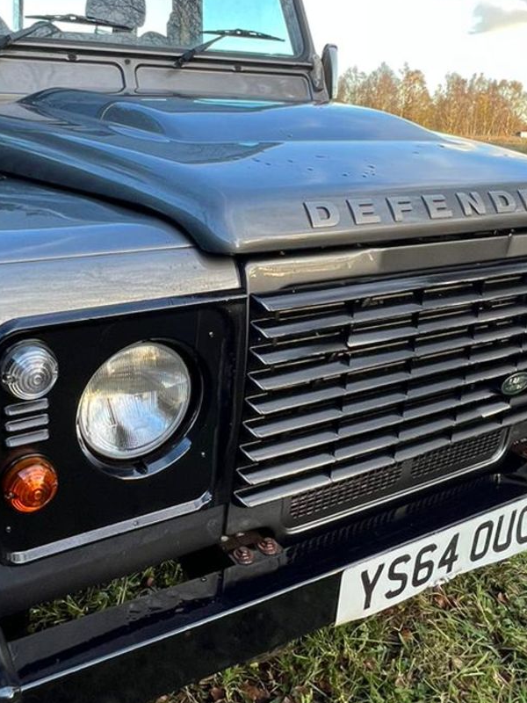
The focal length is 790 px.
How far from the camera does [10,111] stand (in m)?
2.46

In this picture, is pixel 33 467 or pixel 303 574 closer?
pixel 33 467

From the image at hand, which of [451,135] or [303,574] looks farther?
[451,135]

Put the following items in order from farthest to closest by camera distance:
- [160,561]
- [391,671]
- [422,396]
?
1. [391,671]
2. [422,396]
3. [160,561]

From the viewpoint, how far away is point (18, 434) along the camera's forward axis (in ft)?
4.21

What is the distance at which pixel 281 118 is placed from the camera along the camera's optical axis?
7.74 feet

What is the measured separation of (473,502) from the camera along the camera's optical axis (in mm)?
2102

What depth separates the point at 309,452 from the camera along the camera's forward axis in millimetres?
1682

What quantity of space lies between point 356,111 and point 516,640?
1774 millimetres

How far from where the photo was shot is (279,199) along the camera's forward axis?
1570mm

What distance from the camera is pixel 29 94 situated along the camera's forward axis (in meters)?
2.60

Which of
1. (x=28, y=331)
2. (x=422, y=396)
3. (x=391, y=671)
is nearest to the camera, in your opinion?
(x=28, y=331)

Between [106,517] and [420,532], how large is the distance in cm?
81

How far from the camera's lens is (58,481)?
1.36 meters

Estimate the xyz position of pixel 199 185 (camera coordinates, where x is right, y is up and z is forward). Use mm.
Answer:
(-131, 332, 1559)

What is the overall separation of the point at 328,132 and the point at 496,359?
30.1 inches

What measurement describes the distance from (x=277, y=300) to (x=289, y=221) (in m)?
0.16

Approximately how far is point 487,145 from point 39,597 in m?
1.89

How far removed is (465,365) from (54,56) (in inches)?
70.3

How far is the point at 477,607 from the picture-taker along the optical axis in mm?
2864

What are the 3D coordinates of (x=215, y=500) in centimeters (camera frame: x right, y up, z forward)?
(-10, -29, 157)

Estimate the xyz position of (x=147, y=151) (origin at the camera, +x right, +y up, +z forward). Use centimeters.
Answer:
(-28, 47, 181)

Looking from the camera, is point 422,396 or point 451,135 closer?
point 422,396
